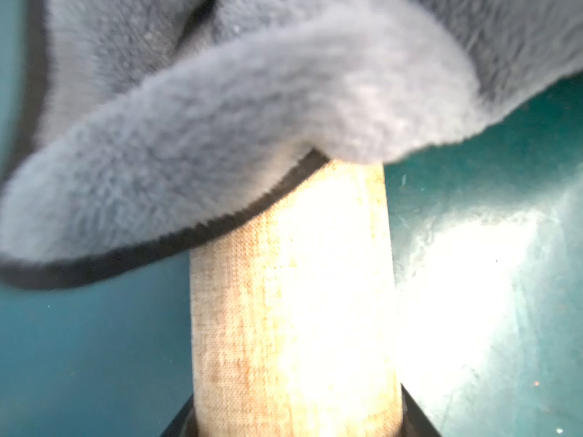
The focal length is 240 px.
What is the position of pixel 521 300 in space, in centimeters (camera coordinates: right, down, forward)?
(9.3, 3.1, 9.5)

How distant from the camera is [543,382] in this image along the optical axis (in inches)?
3.70

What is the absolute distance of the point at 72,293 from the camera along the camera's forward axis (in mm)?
126

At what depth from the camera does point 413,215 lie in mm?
100

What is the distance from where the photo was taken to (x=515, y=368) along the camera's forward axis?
9.5 cm

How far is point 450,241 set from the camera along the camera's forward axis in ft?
0.32

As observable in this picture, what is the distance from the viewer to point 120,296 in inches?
4.80

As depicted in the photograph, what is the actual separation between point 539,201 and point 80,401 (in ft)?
0.75

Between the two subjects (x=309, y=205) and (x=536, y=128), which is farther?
(x=536, y=128)

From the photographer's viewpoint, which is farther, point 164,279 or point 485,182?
point 164,279

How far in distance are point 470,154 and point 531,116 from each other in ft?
0.09

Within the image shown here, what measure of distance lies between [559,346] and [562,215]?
0.05 meters

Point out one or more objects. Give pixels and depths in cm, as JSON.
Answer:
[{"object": "tan woven-fabric eyeglass case", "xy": [293, 302], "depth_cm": 6.4}]

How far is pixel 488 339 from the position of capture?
0.10 meters

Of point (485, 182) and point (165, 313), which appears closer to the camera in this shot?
point (485, 182)

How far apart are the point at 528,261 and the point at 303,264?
0.319 ft

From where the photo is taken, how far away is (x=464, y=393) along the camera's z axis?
98mm

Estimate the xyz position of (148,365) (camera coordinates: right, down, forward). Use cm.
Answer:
(-6.8, 6.6, 12.0)
